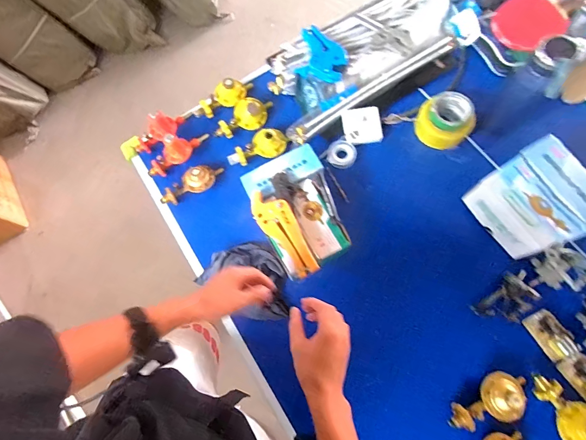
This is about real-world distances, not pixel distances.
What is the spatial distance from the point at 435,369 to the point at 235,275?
49.6cm

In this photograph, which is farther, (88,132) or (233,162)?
(88,132)

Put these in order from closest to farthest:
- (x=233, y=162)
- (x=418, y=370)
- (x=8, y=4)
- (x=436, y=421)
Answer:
1. (x=436, y=421)
2. (x=418, y=370)
3. (x=233, y=162)
4. (x=8, y=4)

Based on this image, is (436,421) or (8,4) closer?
(436,421)

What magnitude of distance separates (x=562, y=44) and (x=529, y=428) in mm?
712

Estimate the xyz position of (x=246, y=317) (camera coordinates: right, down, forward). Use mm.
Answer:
(-106, 220, 708)

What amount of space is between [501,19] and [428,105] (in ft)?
0.984

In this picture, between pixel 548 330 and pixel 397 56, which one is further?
pixel 397 56

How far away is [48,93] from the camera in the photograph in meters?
1.610

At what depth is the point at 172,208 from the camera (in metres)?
0.807

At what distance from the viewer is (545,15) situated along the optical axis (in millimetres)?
842

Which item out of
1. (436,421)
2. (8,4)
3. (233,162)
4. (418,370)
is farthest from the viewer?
(8,4)

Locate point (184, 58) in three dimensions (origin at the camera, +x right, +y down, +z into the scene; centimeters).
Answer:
(-51.0, -74.6, 151.9)

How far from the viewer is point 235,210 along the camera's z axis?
2.780ft

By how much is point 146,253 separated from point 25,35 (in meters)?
1.103

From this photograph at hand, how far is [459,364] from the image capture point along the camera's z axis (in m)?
0.674

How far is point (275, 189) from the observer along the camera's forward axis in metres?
0.727

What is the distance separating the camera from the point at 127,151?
32.93 inches

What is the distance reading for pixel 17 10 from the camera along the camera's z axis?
1323mm

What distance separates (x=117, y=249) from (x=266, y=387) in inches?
50.44

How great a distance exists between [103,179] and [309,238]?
1289 mm

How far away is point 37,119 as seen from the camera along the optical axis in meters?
1.613

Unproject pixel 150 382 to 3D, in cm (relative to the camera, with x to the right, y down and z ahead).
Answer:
(-23.7, 27.1, 50.7)
